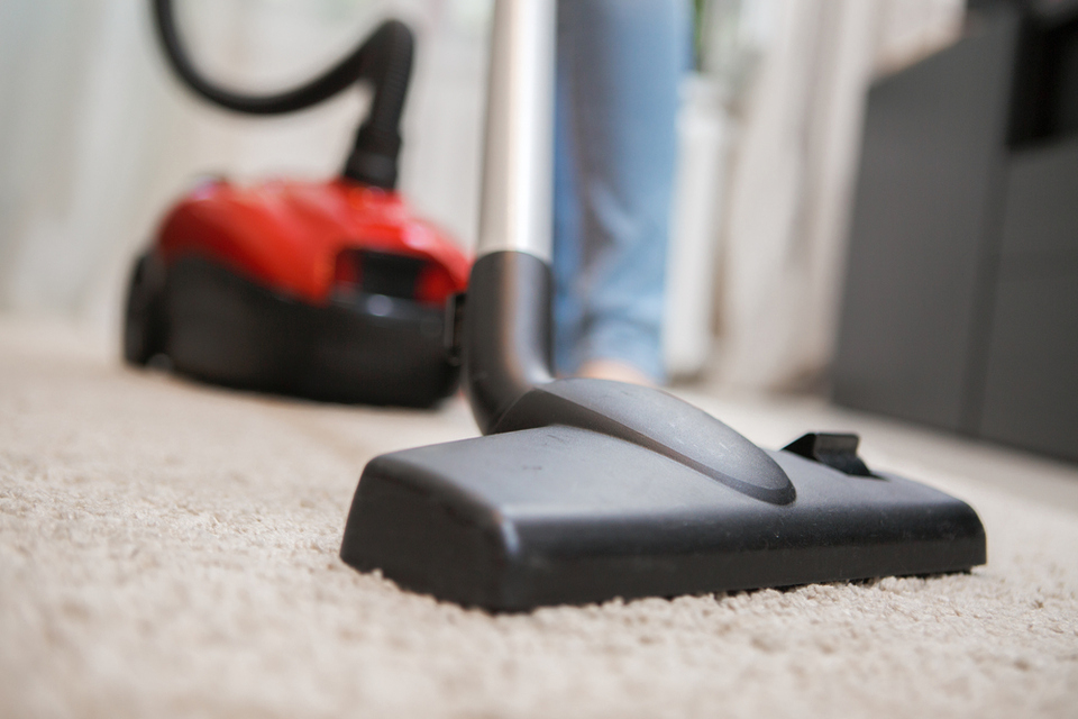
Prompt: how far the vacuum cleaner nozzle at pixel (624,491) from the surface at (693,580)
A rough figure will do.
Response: 45 mm

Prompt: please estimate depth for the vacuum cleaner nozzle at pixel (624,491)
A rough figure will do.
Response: 441 mm

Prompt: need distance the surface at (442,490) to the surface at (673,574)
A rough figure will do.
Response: 96 mm

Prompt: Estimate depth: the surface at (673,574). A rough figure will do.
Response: 439 mm

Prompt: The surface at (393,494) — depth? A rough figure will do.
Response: 437 mm

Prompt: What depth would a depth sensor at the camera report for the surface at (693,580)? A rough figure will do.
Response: 443 mm

